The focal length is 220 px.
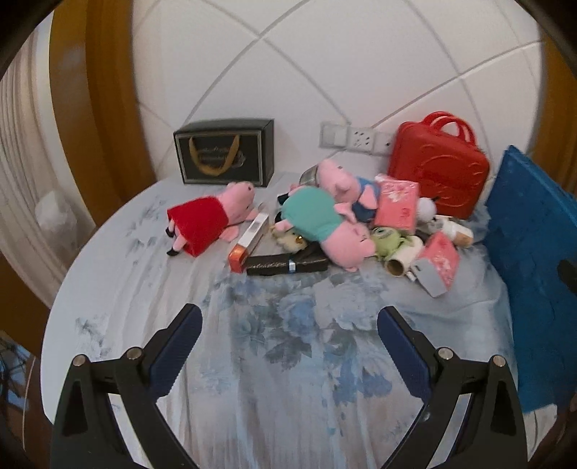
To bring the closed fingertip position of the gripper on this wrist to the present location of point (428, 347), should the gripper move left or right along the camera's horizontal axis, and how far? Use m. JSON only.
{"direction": "right", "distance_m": 0.057}

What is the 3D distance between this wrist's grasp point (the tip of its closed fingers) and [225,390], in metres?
0.22

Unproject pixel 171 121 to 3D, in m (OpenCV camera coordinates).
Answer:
(-0.388, -0.410, 0.585)

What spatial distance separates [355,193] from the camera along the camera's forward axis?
0.43 metres

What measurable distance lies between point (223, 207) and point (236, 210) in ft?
0.09

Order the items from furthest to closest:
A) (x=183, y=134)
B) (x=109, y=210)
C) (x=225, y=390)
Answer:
(x=109, y=210) → (x=183, y=134) → (x=225, y=390)

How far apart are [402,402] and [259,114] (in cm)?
74.0

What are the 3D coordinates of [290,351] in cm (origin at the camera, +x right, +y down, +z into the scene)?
(0.5, 15.7, 29.7)

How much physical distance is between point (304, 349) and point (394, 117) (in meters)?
0.63

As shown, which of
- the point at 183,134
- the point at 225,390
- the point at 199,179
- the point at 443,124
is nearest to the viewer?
the point at 225,390

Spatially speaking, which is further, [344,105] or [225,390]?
[344,105]

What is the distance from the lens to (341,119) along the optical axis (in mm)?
551

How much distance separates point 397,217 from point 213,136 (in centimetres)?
48.6

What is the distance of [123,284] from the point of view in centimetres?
35.9

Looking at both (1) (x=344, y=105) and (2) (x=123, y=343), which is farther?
(1) (x=344, y=105)

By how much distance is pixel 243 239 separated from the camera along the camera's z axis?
405 mm

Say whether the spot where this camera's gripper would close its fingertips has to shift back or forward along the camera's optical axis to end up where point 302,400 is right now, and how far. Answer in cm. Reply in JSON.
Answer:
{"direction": "forward", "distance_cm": 11.2}

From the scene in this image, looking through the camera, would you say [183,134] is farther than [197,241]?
Yes

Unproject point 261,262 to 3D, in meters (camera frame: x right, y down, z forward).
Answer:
(-0.045, 0.033, 0.385)

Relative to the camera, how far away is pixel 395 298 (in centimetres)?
36.0

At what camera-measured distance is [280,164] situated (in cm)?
67.6

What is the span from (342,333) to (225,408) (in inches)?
8.21

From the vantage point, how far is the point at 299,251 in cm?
39.4

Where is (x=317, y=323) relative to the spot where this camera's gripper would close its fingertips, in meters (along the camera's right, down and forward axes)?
(0.048, 0.091, 0.201)

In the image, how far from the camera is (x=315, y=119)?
0.56 metres

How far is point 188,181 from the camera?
0.62 metres

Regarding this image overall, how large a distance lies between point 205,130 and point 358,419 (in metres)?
0.69
